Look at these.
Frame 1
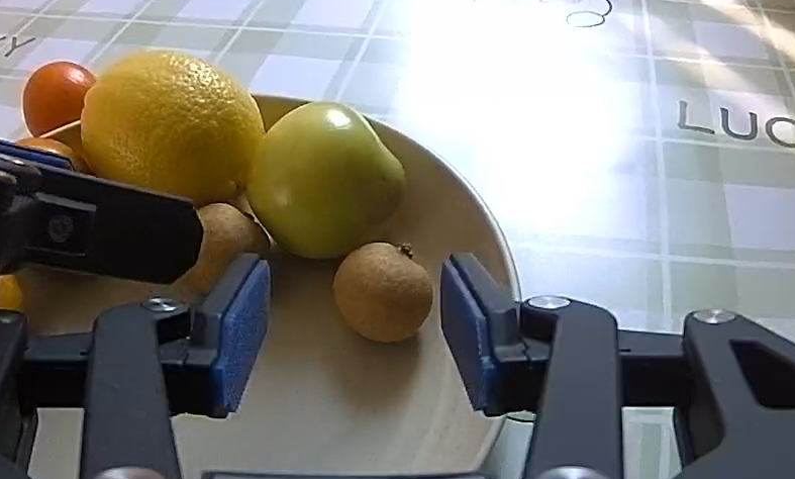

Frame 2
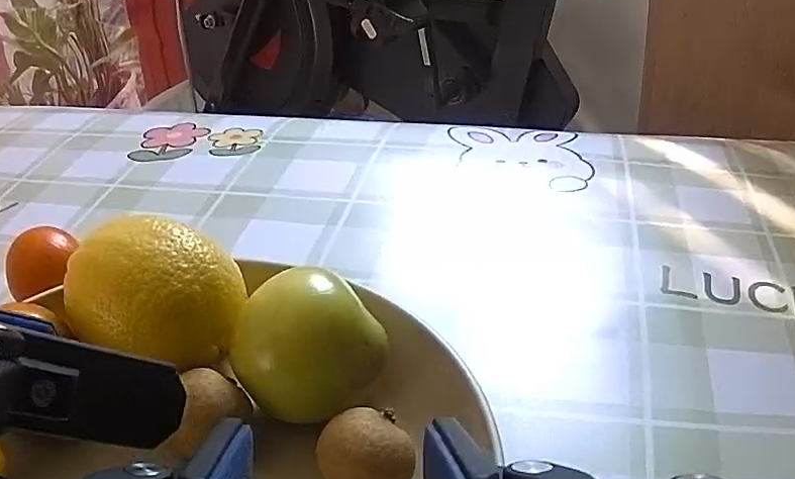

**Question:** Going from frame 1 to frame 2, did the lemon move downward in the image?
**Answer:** yes

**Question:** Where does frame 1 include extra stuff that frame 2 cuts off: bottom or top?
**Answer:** bottom

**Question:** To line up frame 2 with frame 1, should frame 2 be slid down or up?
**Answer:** up

